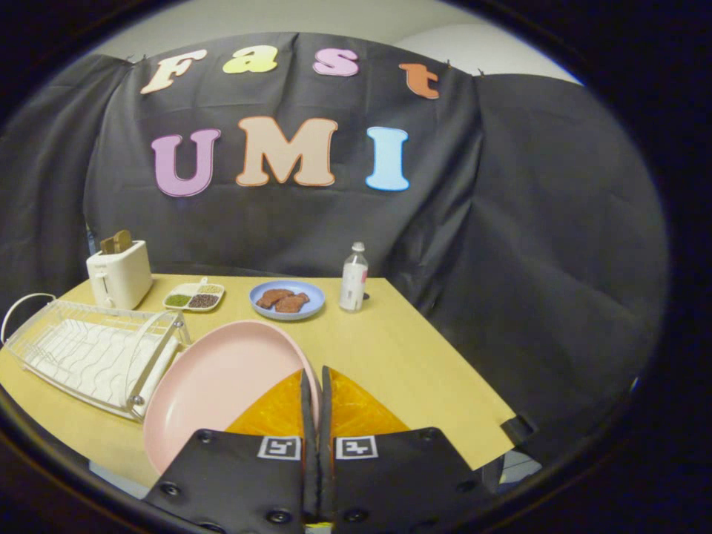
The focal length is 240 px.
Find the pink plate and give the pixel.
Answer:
[222, 386]

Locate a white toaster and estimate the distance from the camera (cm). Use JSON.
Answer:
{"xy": [120, 275], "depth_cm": 38.5}

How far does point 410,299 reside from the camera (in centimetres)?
103.0

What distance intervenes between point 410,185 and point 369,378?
808 mm

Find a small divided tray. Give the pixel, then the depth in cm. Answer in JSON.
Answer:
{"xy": [194, 296], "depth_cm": 57.0}

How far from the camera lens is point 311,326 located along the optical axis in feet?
1.831

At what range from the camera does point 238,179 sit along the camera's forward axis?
29.43 inches

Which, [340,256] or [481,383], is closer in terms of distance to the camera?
[481,383]

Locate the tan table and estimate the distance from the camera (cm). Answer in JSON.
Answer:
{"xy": [418, 371], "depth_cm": 43.4}

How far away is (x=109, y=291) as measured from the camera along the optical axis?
367 millimetres

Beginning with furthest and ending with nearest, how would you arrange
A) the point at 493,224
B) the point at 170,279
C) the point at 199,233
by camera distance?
1. the point at 493,224
2. the point at 199,233
3. the point at 170,279

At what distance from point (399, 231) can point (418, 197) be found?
0.573 feet

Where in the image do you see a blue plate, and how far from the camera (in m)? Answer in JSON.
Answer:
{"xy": [288, 299], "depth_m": 0.631}

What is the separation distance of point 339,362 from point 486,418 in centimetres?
32.7

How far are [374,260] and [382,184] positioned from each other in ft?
1.115

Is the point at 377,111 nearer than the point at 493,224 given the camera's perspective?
Yes

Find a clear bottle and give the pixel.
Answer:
[353, 277]

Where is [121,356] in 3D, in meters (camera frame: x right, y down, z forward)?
(-0.441, 0.197, 0.266)

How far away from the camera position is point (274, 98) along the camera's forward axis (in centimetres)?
66.0

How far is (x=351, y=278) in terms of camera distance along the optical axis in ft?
1.995

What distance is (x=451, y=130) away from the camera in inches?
33.03

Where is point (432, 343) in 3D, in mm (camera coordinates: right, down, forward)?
(186, 202, 533)

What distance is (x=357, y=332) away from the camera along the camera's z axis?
1.835 feet
